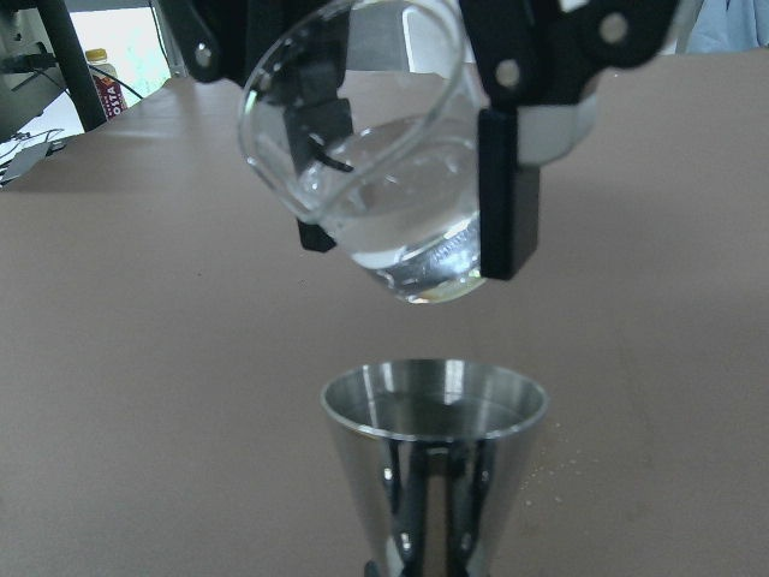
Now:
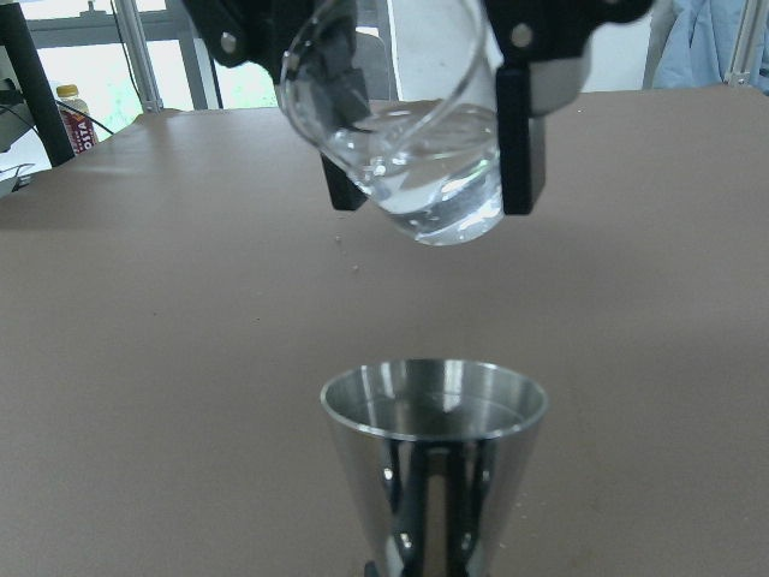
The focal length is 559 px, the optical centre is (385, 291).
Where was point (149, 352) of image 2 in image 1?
[196, 311]
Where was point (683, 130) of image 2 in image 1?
[724, 94]
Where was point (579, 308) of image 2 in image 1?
[625, 272]
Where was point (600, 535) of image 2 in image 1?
[654, 491]
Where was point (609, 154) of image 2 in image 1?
[649, 119]
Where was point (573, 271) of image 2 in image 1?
[617, 235]
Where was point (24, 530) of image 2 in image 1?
[88, 477]
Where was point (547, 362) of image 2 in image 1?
[594, 324]
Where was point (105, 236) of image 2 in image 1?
[142, 199]
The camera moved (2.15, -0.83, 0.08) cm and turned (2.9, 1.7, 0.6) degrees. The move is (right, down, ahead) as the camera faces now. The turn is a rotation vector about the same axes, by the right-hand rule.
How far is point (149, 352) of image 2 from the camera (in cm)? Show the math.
Same point in image 1: (196, 311)
Lens distortion: small
Without the rotation = (196, 311) rotated by (-2.9, -1.7, -0.6) degrees = (177, 342)
Shift in x = 177 - 149 = 28 px
Pixels from centre = 177 - 385 = -208 px
Depth = (focal length * move right - pixels from centre * move ahead) / shift = (559 * 2.15 - (-208) * 0.08) / 28 = (1201.85 - (-16.64)) / 28 = 1218.49 / 28 = 43.5 cm
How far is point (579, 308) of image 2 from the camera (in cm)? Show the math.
Same point in image 1: (625, 272)
Lens distortion: small
Without the rotation = (625, 272) rotated by (-2.9, -1.7, -0.6) degrees = (605, 298)
Shift in x = 605 - 579 = 26 px
Pixels from centre = 605 - 385 = 220 px
Depth = (focal length * move right - pixels from centre * move ahead) / shift = (559 * 2.15 - 220 * 0.08) / 26 = (1201.85 - 17.6) / 26 = 1184.25 / 26 = 45.5 cm
